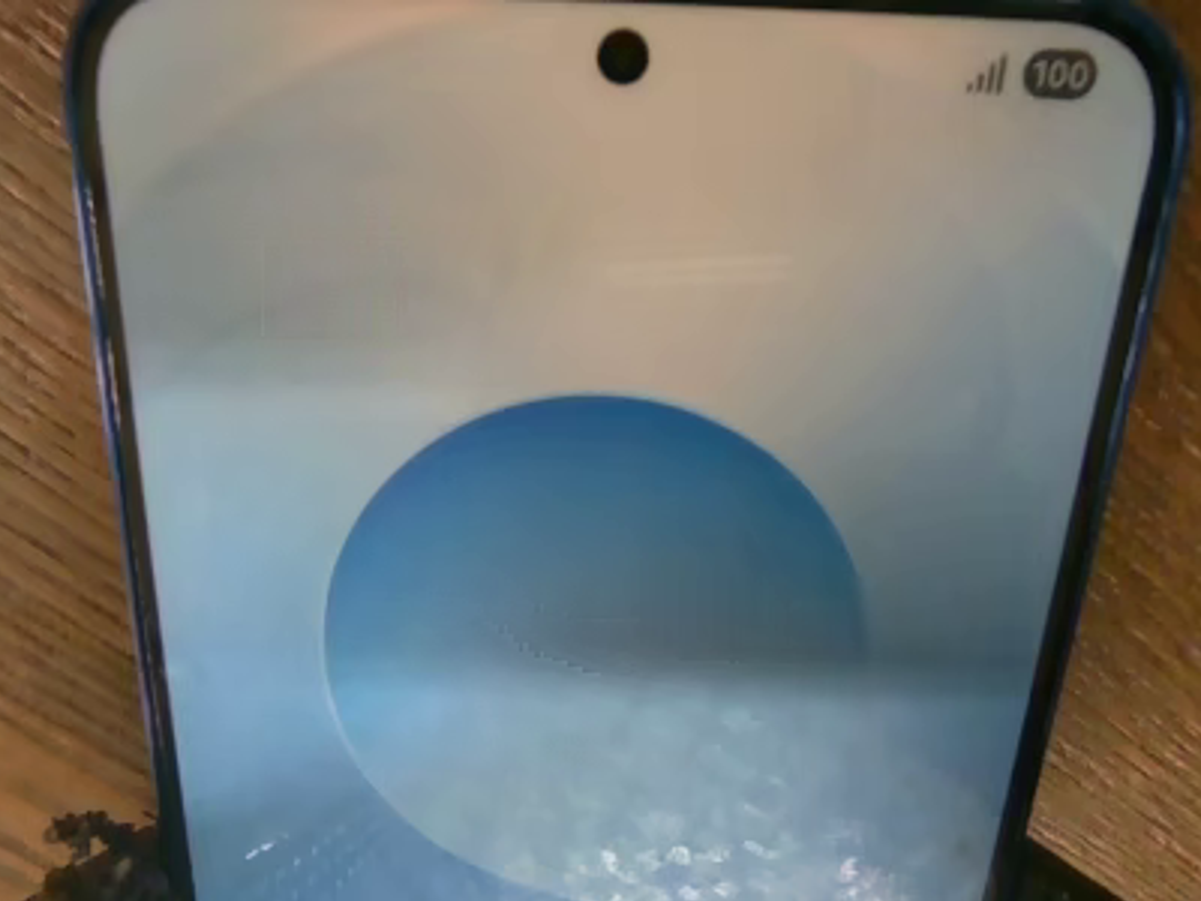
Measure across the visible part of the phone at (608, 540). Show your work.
Physical size ≈ 8.0 cm
Endpoints: (127, 540), (1091, 540)
Size in pixels = 1091 - 127 = 964 px
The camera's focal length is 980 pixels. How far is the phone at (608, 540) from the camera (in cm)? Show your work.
Depth = focal length * physical size / size in pixels = 980 * 8.0 / 964 = 8.1 cm
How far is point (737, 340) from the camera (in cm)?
7.5
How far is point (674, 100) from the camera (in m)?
0.070
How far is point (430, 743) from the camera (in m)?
0.086
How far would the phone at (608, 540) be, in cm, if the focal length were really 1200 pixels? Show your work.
Depth = focal length * physical size / size in pixels = 1200 * 8.0 / 964 = 10.0 cm
